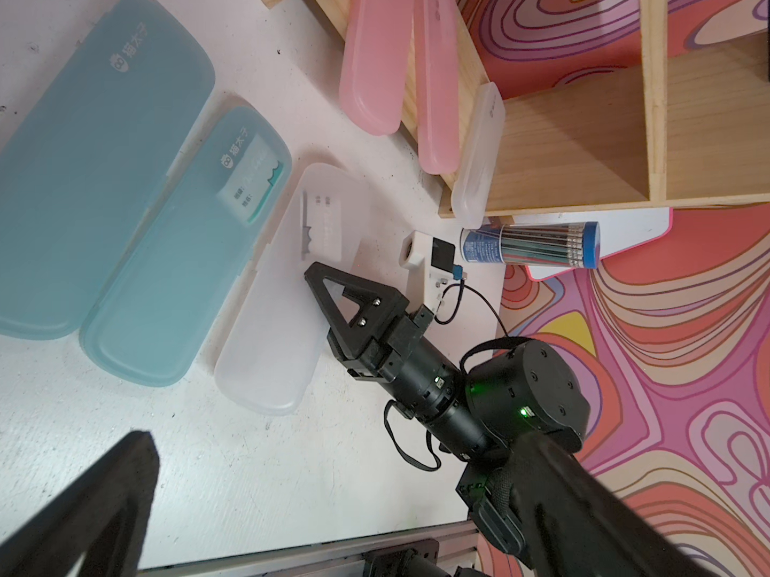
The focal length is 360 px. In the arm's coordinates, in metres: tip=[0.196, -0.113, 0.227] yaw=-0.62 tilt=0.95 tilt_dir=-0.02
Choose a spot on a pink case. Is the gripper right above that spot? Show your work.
Pink case: pixel (376, 52)
Spot straight below the gripper: (107, 339)
Gap right in the image ≈ 0.192 m
Gap up in the image ≈ 0.221 m
Image right, in the arm's axes = (cos(yaw), sin(yaw)) = (cos(-0.62), sin(-0.62)) = (0.814, -0.581)
Image up, in the arm's axes = (-sin(yaw), cos(yaw)) = (0.581, 0.814)
Move = gap right × image right + gap up × image up = 0.192 × (0.814, -0.581) + 0.221 × (0.581, 0.814) = (0.285, 0.068) m
Goal = tip + move = (0.196, -0.113) + (0.285, 0.068) = (0.481, -0.045) m
Distance to move = √(0.285² + 0.068²) = 0.293 m
Lined up (within 0.02 m)? 0.293 ≥ 0.02, so no
